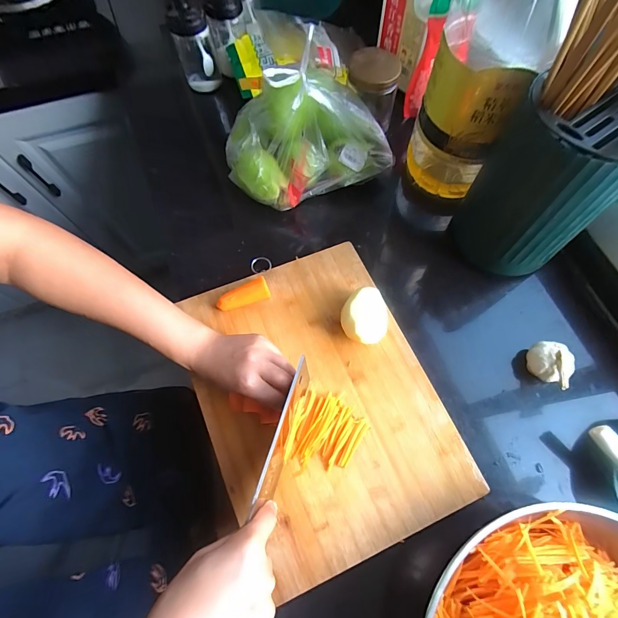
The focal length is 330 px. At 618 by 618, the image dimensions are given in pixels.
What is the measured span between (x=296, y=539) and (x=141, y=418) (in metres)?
0.30

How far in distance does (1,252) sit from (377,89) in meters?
0.52

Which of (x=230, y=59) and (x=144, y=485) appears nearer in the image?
(x=144, y=485)

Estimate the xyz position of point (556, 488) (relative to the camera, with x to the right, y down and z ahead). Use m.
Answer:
(0.302, 0.219, 0.369)

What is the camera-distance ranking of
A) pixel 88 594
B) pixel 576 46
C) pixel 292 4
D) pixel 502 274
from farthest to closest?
pixel 292 4
pixel 502 274
pixel 88 594
pixel 576 46

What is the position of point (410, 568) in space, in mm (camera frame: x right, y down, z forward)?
(141, 359, 425)

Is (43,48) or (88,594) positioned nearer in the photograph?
(88,594)

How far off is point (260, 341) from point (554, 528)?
0.38 metres

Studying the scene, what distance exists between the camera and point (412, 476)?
14.44 inches

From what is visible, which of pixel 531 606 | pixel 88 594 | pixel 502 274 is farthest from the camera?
pixel 502 274

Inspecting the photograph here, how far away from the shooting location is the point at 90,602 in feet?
1.14

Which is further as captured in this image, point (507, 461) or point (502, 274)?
point (502, 274)

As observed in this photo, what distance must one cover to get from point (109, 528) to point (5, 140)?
30.86 inches

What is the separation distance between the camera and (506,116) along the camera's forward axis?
1.373ft

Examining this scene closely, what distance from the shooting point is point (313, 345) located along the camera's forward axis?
0.44m

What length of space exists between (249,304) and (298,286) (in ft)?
0.24

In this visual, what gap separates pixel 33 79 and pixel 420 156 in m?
0.77

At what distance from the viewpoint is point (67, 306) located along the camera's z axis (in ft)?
1.17

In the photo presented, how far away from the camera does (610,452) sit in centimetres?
34.5

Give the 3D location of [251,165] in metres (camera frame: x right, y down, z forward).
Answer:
(-0.078, -0.197, 0.490)

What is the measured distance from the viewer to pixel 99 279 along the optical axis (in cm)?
35.8

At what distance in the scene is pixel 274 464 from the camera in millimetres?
376

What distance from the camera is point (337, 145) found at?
0.52 meters
